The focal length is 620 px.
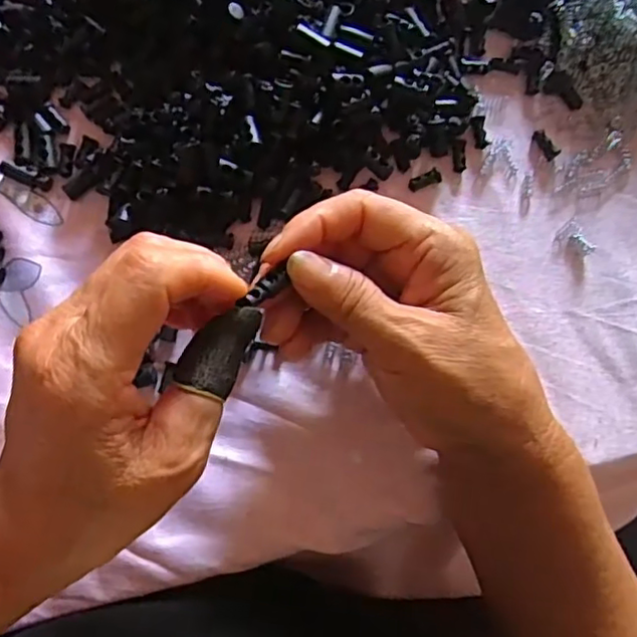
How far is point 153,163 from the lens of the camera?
30.5 centimetres

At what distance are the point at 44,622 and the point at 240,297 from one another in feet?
0.61

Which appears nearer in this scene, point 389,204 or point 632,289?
point 389,204

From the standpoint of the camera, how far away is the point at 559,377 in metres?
0.31

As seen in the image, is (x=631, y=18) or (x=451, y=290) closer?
(x=451, y=290)

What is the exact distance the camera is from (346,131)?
312mm

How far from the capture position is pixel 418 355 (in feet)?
0.77

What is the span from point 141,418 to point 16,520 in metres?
0.05

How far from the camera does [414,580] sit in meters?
0.38

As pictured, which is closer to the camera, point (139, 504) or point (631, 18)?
point (139, 504)

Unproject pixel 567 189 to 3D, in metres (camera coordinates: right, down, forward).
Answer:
(0.130, -0.068, 0.327)

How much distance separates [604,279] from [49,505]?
275 mm

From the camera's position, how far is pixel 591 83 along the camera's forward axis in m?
0.33

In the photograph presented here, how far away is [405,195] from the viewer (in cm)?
32.4

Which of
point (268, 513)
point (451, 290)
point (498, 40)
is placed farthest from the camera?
point (498, 40)

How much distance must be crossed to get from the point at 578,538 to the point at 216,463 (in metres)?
0.16

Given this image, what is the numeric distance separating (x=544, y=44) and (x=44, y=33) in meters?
0.26

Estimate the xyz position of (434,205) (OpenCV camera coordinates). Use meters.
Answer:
(0.060, -0.059, 0.325)

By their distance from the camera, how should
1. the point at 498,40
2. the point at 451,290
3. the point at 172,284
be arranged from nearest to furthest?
the point at 172,284, the point at 451,290, the point at 498,40

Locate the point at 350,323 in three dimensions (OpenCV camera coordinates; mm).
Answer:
(12, 2, 245)

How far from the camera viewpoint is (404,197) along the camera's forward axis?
0.32 metres

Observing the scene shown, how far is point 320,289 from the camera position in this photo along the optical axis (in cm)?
24.5

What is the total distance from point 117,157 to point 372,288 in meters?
0.15
